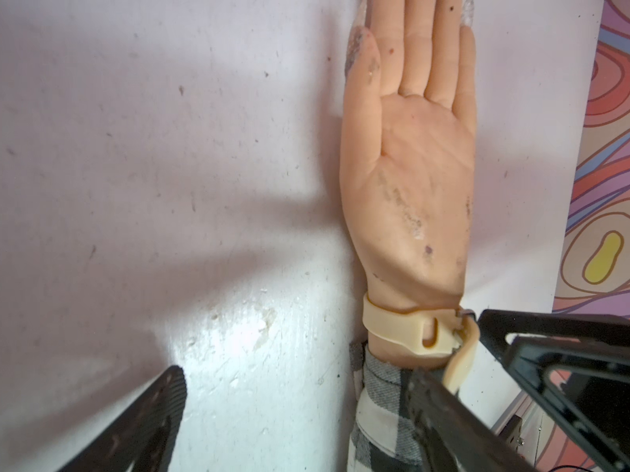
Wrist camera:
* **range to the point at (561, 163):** 42.0 centimeters.
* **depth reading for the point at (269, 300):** 12.2 centimeters.
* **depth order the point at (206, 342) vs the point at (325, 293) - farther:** The point at (325, 293).
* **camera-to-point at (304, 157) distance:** 11.8 centimeters.
